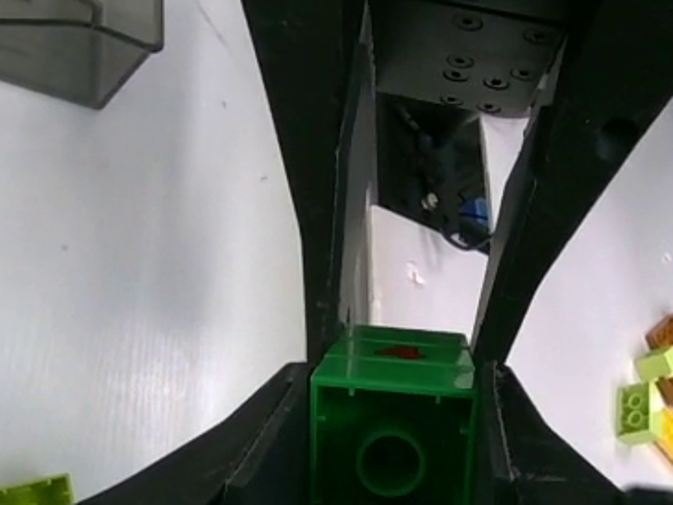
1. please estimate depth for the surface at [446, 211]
52.5cm.
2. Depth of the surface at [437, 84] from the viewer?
18.1cm.
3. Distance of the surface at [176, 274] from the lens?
38.3cm.
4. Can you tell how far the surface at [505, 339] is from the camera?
15.8cm.
